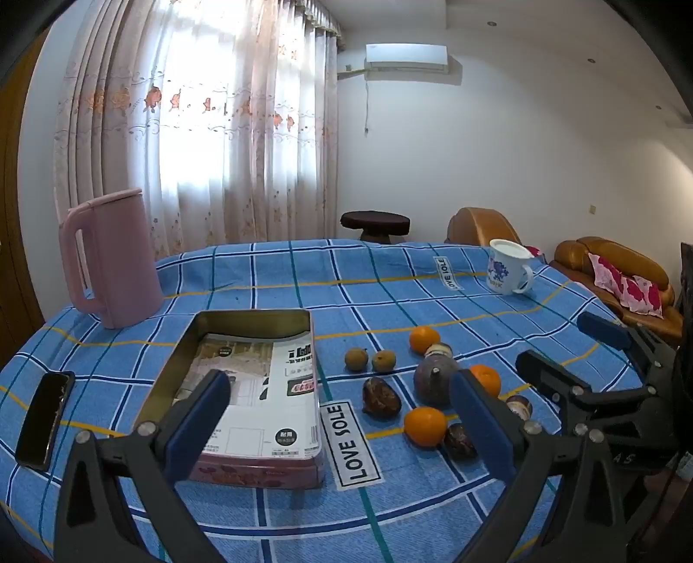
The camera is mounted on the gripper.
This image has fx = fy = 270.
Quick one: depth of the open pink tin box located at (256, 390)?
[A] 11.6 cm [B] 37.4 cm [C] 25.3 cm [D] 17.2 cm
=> C
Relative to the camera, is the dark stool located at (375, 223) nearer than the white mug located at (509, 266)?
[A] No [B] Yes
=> A
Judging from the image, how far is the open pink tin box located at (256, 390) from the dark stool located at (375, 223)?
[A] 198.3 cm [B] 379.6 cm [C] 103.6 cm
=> A
